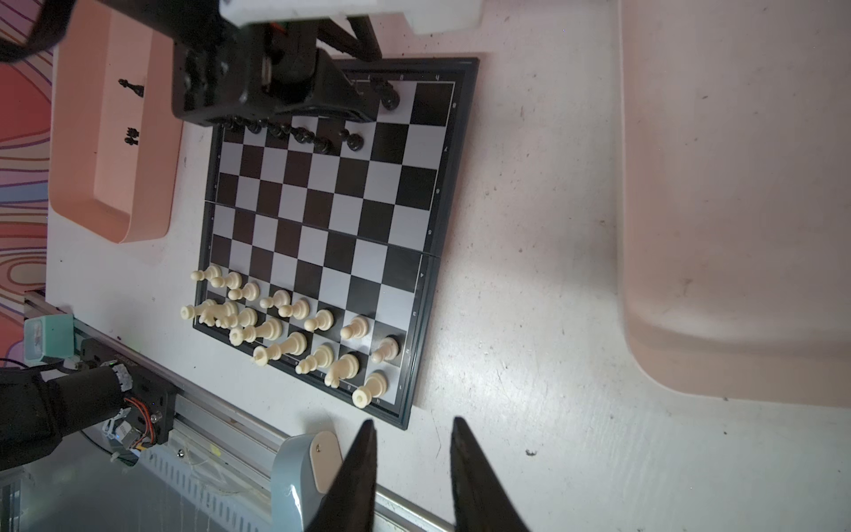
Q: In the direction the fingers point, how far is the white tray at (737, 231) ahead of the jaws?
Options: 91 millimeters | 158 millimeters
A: 91 millimeters
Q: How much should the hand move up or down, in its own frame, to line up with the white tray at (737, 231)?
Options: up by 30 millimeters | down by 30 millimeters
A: up by 30 millimeters
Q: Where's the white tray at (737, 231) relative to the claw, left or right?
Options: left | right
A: right
